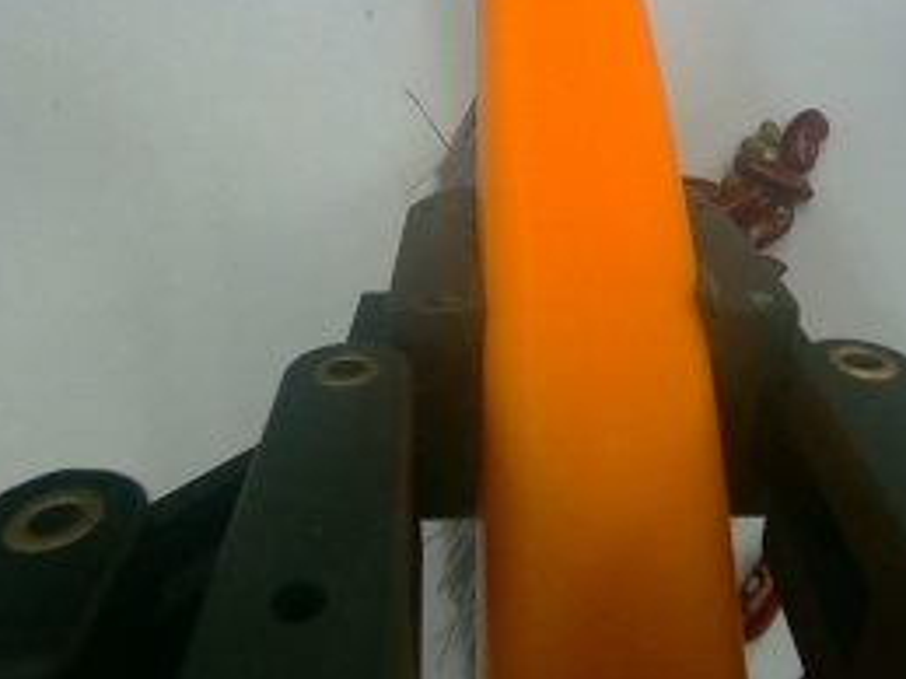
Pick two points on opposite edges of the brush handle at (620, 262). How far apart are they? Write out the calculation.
Physical span ≈ 2.2 cm
Edge pixels: (484, 262), (694, 262)
Span in the image = 694 - 484 = 210 px
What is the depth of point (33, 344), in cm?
15.7
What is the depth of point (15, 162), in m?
0.18
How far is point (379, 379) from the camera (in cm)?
7.1
